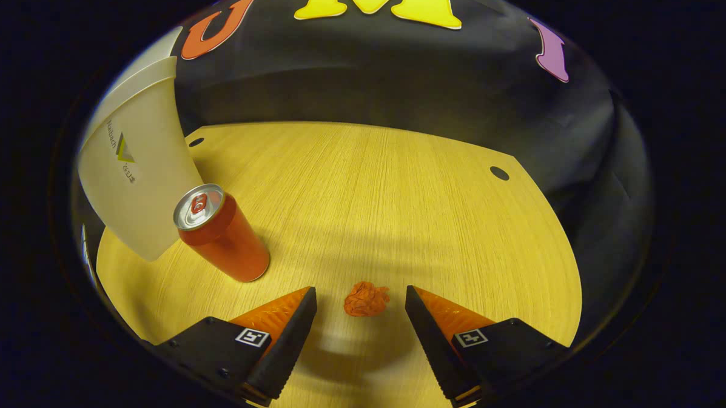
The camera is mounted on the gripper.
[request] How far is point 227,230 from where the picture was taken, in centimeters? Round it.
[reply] 12 cm.
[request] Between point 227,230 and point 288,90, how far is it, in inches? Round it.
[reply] 18 in.
